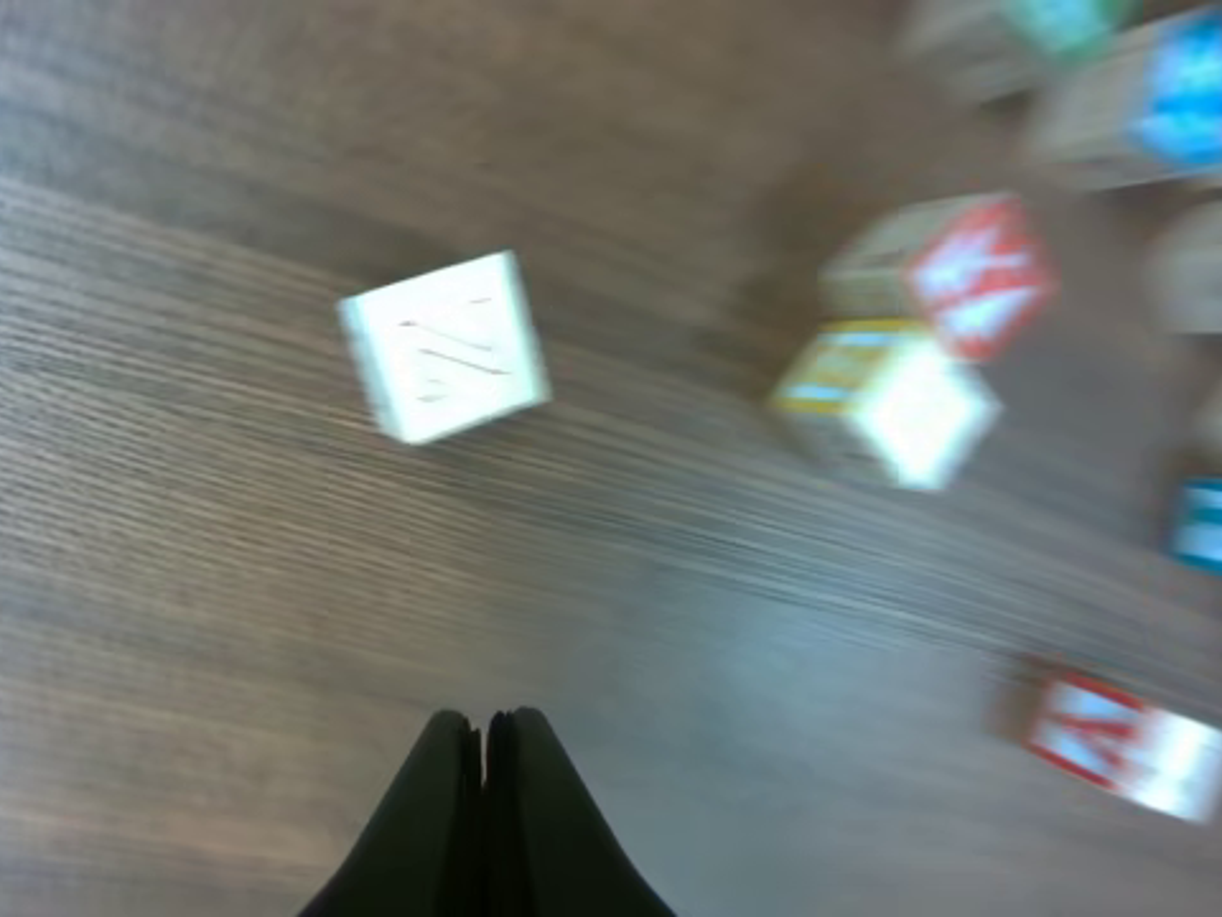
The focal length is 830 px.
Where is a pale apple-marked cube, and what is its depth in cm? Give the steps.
Location: (444, 334)
Endpoints: (425, 277), (471, 425)
Span in pixels = sqrt((471 - 425)**2 + (425 - 277)**2) = 155 px
Real span ~ 3.1 cm
Distance from the camera = focal length * real span / span in pixels = 830 * 3.1 / 155 = 16.6 cm
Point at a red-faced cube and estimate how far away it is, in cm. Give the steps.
Location: (1129, 747)
Endpoints: (1112, 793), (1148, 706)
Span in pixels = sqrt((1148 - 1112)**2 + (793 - 706)**2) = 94 px
Real span ~ 2.9 cm
Distance from the camera = focal length * real span / span in pixels = 830 * 2.9 / 94 = 25.6 cm
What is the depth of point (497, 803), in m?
0.076
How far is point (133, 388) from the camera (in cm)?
17.7
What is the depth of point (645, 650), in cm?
22.4
